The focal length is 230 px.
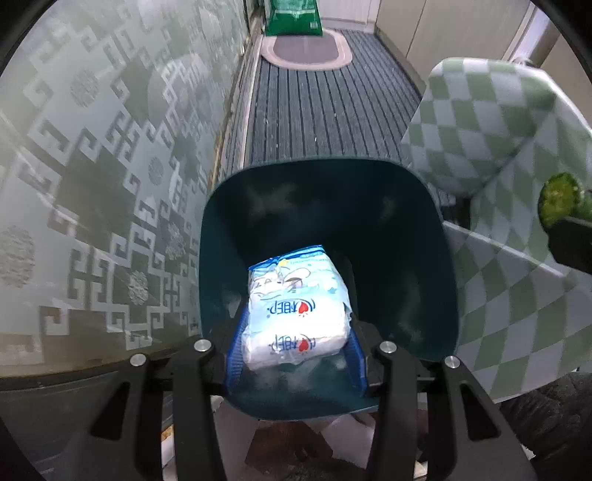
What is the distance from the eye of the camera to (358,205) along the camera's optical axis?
270mm

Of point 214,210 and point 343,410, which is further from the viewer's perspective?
point 214,210

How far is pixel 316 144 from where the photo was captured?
54.1 centimetres

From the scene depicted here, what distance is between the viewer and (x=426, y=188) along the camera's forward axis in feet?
0.63

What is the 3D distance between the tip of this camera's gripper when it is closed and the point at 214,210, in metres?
0.12

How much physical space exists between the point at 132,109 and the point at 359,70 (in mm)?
843

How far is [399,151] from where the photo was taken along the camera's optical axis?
54.5 cm

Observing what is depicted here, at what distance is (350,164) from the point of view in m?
0.20

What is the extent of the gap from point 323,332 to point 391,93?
2.759 ft

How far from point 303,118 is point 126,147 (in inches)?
21.22

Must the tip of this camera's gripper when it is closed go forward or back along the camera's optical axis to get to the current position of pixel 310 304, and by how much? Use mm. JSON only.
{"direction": "back", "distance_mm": 33}

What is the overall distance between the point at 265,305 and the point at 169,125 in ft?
0.72

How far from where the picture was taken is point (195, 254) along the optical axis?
11.16 inches

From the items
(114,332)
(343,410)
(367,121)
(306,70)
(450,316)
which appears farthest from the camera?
(306,70)

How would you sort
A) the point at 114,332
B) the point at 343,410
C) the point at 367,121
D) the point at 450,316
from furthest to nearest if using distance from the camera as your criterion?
the point at 367,121 > the point at 450,316 > the point at 343,410 > the point at 114,332

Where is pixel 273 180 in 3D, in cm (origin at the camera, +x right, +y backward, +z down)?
(-2.0, -21.4, -6.3)

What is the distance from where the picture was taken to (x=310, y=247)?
14.0cm

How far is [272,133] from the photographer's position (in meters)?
0.55

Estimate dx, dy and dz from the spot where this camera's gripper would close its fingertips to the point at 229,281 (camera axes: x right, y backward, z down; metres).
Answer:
(-0.071, -0.111, 0.004)

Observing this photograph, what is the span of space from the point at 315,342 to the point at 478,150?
21.3cm

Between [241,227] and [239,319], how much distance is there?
0.18 metres

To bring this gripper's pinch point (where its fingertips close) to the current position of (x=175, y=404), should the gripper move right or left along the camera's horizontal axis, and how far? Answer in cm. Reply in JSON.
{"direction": "left", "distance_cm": 3.3}

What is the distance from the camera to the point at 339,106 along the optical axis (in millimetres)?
581

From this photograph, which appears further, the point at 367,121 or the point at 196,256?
the point at 367,121

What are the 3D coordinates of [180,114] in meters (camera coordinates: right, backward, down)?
(-0.136, -0.214, -0.157)

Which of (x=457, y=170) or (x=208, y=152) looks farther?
(x=208, y=152)

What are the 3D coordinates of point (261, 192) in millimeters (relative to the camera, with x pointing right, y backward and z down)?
(-34, -226, -54)
